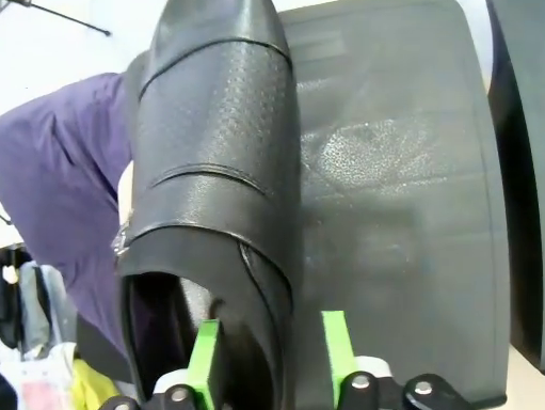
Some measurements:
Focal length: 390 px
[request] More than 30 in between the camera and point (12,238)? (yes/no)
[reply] yes
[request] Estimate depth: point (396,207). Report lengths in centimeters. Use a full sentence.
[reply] In this image, the depth of point (396,207) is roughly 19.8 cm.
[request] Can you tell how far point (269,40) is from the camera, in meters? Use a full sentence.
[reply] From the viewpoint of this photo, point (269,40) is 0.174 m away.
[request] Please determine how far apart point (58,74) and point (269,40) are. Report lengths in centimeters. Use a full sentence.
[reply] The 3D distance between point (58,74) and point (269,40) comes to 203.5 cm.
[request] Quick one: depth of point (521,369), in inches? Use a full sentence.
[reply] In camera coordinates, point (521,369) has a depth of 9.5 in.
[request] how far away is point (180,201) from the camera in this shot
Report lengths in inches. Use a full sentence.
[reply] Point (180,201) has a depth from the camera of 5.4 in.
